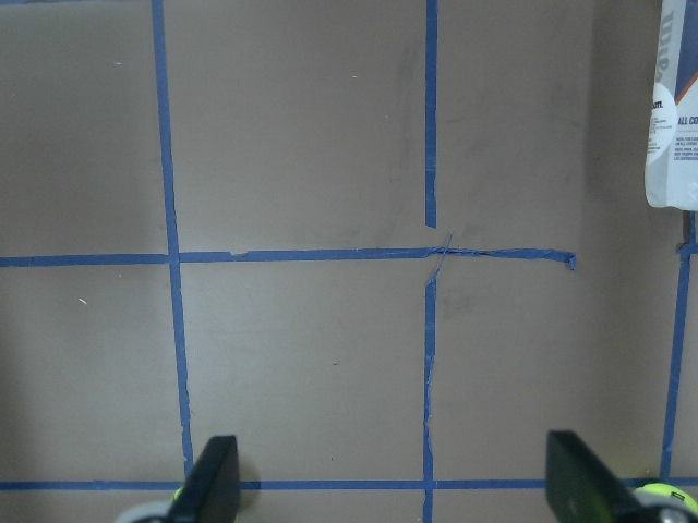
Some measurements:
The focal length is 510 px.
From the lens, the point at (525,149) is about 18.1 in away.
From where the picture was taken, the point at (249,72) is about 17.9 in away.
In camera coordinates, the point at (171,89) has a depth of 18.0 in.
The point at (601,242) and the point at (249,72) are 14.2 in apart.
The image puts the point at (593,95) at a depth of 17.8 in.
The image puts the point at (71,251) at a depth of 19.2 in.
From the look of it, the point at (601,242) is 18.7 in from the camera.
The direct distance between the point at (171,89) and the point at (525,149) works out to 12.8 in.
